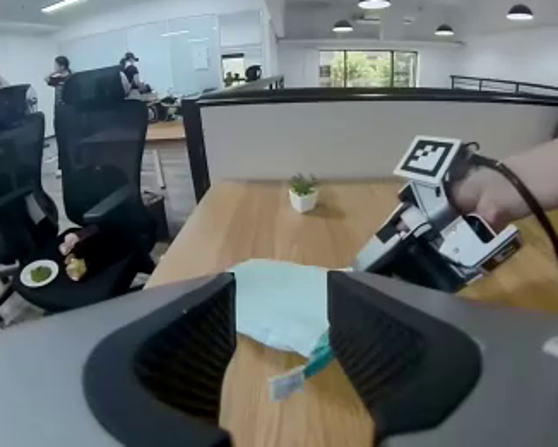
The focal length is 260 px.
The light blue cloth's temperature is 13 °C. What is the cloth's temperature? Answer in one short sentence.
The cloth's temperature is 13 °C.

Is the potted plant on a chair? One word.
No

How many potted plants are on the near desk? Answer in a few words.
One potted plant.

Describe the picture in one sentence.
In an office, a hand holds a gripper device with a square black-and-white marker over a wooden desk with a light blue cloth and a small potted plant, while black chairs stand to the left.

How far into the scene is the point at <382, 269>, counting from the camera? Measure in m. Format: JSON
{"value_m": 0.310}

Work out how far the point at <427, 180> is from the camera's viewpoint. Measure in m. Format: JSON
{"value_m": 0.250}

